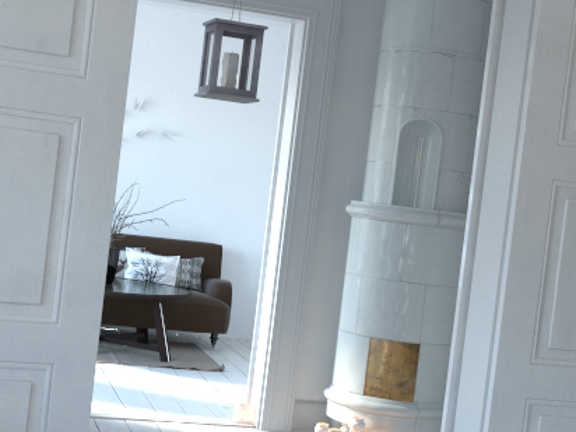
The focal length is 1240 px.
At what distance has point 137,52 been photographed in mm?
10723

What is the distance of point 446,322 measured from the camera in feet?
21.7

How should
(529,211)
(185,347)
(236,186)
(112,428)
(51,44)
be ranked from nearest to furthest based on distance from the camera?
(51,44), (529,211), (112,428), (185,347), (236,186)

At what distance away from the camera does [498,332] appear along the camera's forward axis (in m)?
3.99

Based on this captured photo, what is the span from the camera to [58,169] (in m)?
3.61

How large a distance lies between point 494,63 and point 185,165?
266 inches

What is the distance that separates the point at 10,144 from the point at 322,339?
149 inches

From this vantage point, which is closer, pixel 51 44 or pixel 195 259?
pixel 51 44

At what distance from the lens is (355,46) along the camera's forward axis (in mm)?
7057

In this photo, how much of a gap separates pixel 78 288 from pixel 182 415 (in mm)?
3571

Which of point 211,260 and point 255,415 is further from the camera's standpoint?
point 211,260

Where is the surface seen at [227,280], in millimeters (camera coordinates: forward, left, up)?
(10404, 507, -539)

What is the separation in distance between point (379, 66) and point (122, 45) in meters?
3.35

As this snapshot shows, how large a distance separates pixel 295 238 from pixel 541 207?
3078 mm

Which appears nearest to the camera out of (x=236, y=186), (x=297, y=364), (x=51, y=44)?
(x=51, y=44)

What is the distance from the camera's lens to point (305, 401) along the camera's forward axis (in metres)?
7.07

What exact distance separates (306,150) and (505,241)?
299 centimetres

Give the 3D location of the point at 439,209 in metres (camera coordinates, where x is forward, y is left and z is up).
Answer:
(6.61, -0.81, 0.04)

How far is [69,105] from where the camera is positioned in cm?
360

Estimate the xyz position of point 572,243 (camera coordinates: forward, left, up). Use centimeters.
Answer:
(403, -93, -9)

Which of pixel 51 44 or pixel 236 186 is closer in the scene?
pixel 51 44

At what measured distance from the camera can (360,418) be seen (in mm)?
6535

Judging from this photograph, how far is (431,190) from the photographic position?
6653 millimetres
